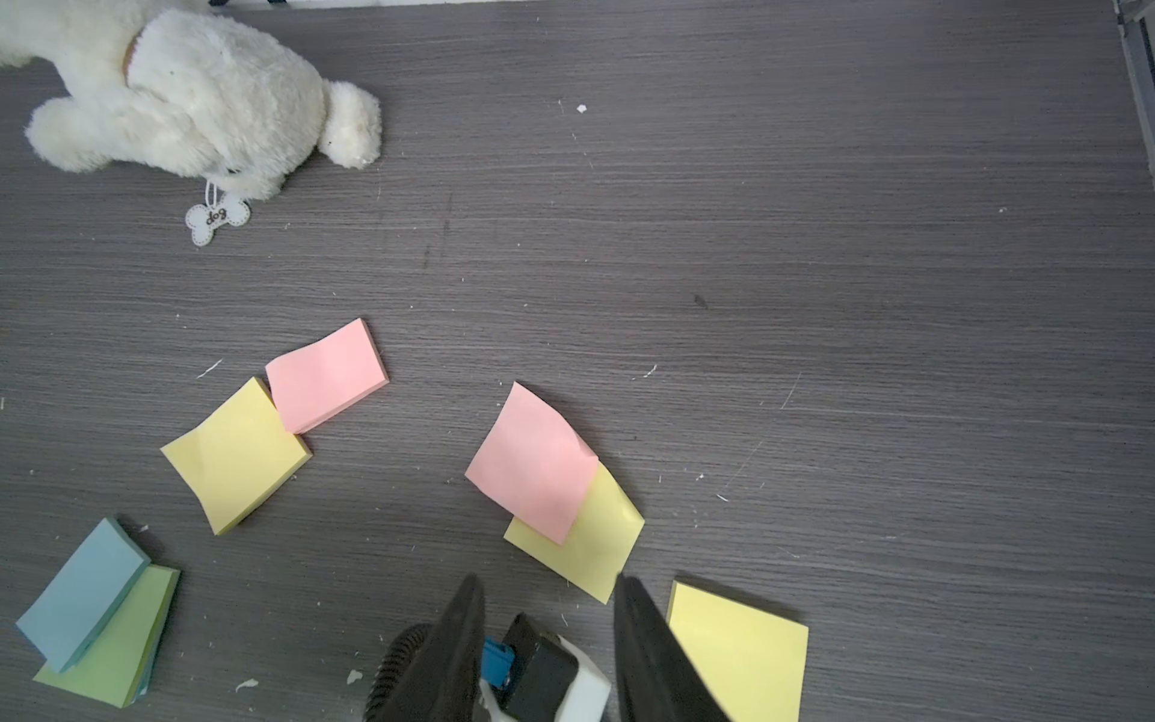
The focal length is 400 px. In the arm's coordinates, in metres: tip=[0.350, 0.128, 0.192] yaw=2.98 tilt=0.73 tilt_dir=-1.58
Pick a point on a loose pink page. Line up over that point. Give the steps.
Loose pink page: at (532, 462)
Where the gripper would land: (595, 522)
Offset right in the image: about -0.041 m
Offset up in the image: about 0.035 m
Image right, in the arm's axes = (cos(yaw), sin(yaw)) = (cos(2.98), sin(2.98)) = (-0.987, 0.161)
Image up, in the arm's axes = (-sin(yaw), cos(yaw)) = (-0.161, -0.987)
Move = offset right * image right + offset up * image up = -0.041 * (-0.987, 0.161) + 0.035 * (-0.161, -0.987) = (0.035, -0.041) m
Target = tip + move = (0.350, 0.128) + (0.035, -0.041) = (0.385, 0.087) m
Distance to move = sqrt(0.035^2 + (-0.041)^2) = 0.054 m
Lined up before the move (within 0.02 m)? 0.054 >= 0.02, so no
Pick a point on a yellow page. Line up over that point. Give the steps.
Yellow page: at (588, 543)
Where the gripper would land: (595, 522)
Offset right in the image: about -0.005 m
Offset up in the image: about -0.012 m
Image right, in the arm's axes = (cos(yaw), sin(yaw)) = (cos(2.98), sin(2.98)) = (-0.987, 0.161)
Image up, in the arm's axes = (-sin(yaw), cos(yaw)) = (-0.161, -0.987)
Move = offset right * image right + offset up * image up = -0.005 * (-0.987, 0.161) + (-0.012) * (-0.161, -0.987) = (0.007, 0.011) m
Target = tip + move = (0.350, 0.128) + (0.007, 0.011) = (0.357, 0.139) m
Distance to move = sqrt(0.007^2 + 0.011^2) = 0.013 m
Lined up before the move (within 0.02 m)? 0.013 < 0.02, so yes
